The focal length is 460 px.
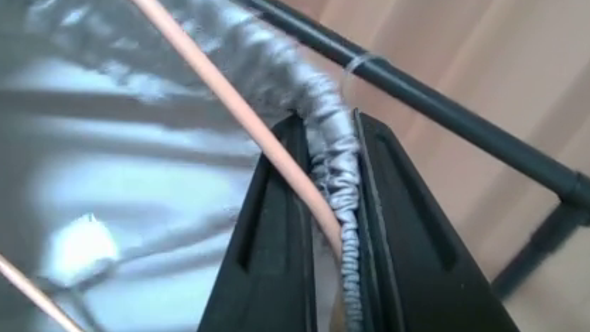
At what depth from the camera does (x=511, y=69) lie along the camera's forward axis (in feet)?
1.56

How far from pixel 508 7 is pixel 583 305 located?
403 mm

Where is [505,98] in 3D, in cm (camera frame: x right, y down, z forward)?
(22.8, -7.4, 49.2)

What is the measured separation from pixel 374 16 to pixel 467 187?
0.23 m

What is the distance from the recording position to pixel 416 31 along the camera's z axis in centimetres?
48.7

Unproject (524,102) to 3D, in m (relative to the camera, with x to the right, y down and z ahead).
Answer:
(0.246, -0.069, 0.489)

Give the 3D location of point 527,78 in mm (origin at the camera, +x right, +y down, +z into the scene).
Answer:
(243, -92, 476)

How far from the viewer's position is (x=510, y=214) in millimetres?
561

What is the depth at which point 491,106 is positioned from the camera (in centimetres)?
50.1

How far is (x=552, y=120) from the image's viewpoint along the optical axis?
1.610 feet

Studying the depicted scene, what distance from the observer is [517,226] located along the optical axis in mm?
567

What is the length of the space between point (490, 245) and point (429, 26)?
0.29m

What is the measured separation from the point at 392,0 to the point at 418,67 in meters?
0.08

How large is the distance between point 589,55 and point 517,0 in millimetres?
91

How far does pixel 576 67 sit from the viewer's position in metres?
0.46

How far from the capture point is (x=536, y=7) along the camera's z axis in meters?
0.44

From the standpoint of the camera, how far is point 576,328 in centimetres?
61.5
